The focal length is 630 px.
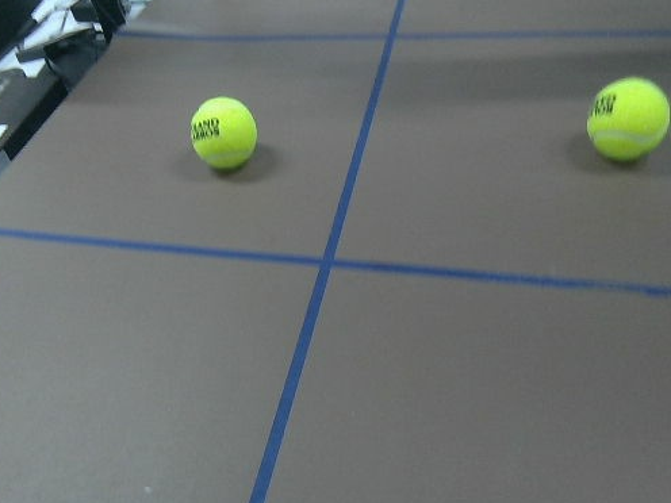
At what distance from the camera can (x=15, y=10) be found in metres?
0.89

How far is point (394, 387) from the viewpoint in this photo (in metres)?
0.46

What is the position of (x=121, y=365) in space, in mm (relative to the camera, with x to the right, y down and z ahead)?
(-171, 91, 491)

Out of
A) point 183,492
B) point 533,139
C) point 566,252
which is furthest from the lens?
point 533,139

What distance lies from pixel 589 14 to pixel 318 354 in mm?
611

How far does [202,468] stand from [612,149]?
0.46 meters

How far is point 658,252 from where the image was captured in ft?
1.74

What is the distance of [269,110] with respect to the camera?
0.74m

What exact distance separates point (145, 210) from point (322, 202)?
180 mm

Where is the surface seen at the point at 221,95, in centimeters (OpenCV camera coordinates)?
(-14.0, -19.2, 77.1)

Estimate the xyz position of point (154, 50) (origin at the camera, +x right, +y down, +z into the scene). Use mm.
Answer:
(-250, -278, 869)

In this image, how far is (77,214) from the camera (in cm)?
63.2

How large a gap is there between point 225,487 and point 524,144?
44.5cm

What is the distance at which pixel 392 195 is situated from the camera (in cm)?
61.2

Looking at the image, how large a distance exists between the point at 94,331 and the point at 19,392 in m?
0.07

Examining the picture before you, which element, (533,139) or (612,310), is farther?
(533,139)

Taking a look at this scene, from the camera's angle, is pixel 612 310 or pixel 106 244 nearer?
pixel 612 310

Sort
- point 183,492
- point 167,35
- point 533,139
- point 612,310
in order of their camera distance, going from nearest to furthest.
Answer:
point 183,492
point 612,310
point 533,139
point 167,35

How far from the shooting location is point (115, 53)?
34.40 inches

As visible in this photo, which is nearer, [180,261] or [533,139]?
[180,261]

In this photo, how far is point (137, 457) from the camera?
431 mm

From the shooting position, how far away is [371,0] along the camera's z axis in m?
0.91

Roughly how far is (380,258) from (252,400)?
0.567 ft
